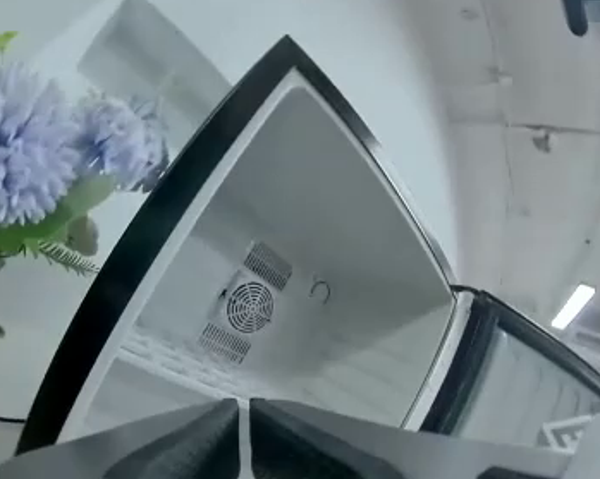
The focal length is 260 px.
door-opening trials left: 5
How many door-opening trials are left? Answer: There are 5 door-opening trials left.
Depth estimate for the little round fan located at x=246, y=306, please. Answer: 15 inches
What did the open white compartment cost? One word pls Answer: Unknown
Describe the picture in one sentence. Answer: A wrist or gripper camera looks into an empty, open white compartment with a dark frame, like a small fridge, with bluish-purple flowers off to the left.
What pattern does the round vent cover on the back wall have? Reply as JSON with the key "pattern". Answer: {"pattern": "concentric rings of slots"}
